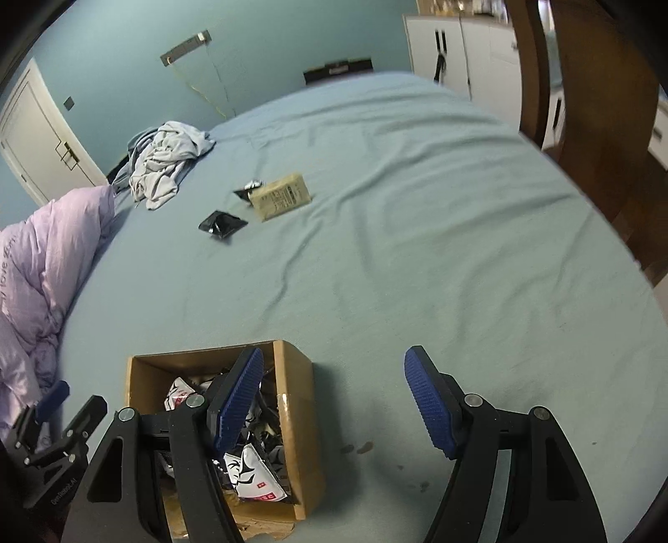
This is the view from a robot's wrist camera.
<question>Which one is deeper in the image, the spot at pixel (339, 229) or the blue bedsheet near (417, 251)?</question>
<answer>the spot at pixel (339, 229)</answer>
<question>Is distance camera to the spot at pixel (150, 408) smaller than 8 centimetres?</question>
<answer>no</answer>
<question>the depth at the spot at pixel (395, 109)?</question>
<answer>45.7 centimetres</answer>
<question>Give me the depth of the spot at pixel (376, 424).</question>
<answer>19.6 centimetres</answer>
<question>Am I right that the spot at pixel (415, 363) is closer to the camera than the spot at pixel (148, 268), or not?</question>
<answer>yes</answer>
